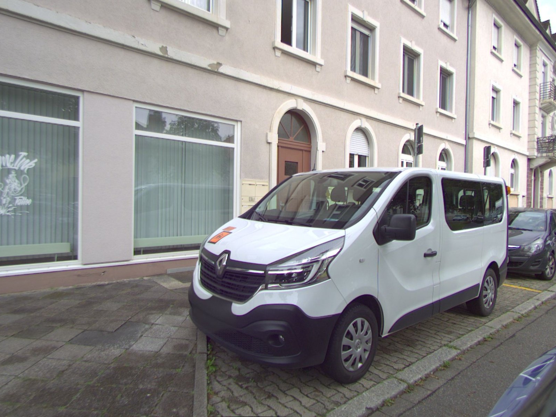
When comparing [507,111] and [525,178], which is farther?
[525,178]

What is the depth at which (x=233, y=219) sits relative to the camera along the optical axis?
3.97m

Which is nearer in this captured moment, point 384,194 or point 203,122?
point 384,194

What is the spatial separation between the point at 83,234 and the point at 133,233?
79 centimetres

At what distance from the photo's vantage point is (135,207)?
6.08 meters

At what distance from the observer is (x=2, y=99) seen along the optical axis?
4.76 m

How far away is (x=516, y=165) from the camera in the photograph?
63.3 feet

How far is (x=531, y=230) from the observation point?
7.96 meters

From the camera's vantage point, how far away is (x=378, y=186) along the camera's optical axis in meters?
3.41

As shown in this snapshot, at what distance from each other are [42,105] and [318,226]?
4.79m

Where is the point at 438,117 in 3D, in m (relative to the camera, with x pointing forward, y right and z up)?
(13.28, 5.96, 3.25)

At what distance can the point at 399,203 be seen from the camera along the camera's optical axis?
3.93 metres

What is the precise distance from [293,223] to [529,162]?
21.9 meters

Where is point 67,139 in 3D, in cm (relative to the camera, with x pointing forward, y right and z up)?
(533, -340, 107)

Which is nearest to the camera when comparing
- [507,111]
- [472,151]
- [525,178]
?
[472,151]

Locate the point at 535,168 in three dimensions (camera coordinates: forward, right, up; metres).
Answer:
(20.88, 14.71, 2.21)

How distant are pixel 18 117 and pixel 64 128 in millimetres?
622

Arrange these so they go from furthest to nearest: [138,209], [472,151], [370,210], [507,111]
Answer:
1. [507,111]
2. [472,151]
3. [138,209]
4. [370,210]

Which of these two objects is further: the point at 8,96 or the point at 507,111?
the point at 507,111

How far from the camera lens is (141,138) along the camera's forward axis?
617 cm

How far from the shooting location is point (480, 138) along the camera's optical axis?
15277 mm

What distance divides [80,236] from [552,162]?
25.8 metres

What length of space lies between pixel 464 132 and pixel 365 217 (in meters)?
14.0
